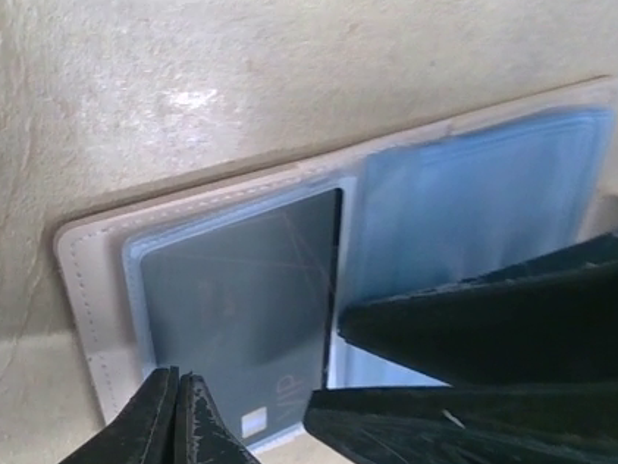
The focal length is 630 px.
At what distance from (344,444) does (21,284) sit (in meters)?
0.089

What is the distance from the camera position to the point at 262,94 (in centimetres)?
14.0

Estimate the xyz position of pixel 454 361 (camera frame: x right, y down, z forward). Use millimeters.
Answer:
(39, 36, 178)

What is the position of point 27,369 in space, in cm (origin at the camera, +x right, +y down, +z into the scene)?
(-7.0, 3.4, 14.7)

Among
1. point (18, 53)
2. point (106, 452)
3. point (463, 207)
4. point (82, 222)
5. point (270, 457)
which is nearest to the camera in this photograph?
point (106, 452)

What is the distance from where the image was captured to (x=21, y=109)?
115mm

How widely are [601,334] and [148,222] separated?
0.362 feet

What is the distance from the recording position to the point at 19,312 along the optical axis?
137 mm

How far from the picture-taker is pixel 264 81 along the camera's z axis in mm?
139

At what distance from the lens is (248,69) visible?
5.33 inches

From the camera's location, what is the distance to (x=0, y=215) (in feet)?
0.406

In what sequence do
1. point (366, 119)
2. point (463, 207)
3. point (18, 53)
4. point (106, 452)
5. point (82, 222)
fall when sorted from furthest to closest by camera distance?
1. point (463, 207)
2. point (366, 119)
3. point (82, 222)
4. point (18, 53)
5. point (106, 452)

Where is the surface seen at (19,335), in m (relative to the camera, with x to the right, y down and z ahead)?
(-0.069, 0.024, 0.141)

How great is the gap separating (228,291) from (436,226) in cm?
6.3

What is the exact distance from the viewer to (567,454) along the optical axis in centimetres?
12.6

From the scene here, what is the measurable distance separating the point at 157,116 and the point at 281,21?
0.032 m

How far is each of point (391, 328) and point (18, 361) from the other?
0.328ft

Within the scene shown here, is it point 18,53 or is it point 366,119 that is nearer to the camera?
point 18,53

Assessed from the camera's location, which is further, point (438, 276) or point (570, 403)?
point (438, 276)

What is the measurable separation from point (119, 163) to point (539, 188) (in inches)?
4.93

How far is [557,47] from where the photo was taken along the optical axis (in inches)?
6.94

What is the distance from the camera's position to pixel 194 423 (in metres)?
0.102

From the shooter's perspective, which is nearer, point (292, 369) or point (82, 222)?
point (82, 222)
